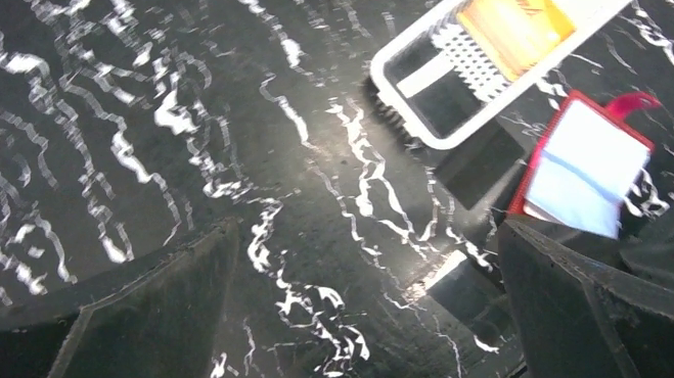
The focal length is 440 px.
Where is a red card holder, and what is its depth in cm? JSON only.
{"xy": [624, 104], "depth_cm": 44.9}
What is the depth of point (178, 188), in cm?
40.0
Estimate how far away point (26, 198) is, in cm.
38.5
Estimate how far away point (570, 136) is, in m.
0.436
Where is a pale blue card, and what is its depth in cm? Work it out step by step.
Position in the image: (590, 172)
Edge pixels: (542, 150), (630, 186)
Size in the image = √((630 - 542)² + (186 - 150)²) = 95 px
Real size ≈ 9.6 cm
Distance = focal length × real size / size in the image = 440 × 9.6 / 95 = 44.5 cm
